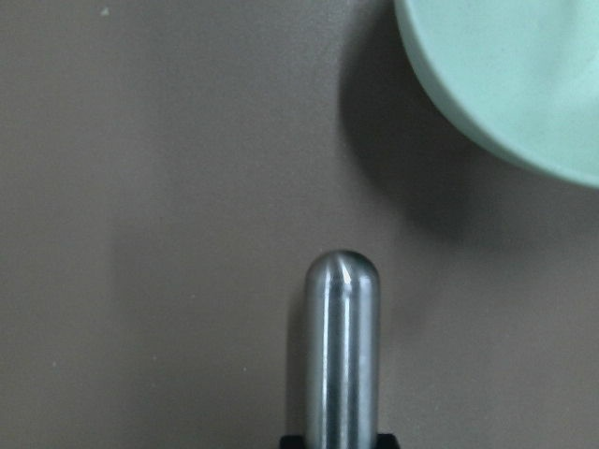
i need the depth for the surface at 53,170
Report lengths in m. Around 0.169 metres
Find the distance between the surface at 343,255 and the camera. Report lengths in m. Around 0.136 metres
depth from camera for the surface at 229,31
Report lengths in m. Around 0.167 metres
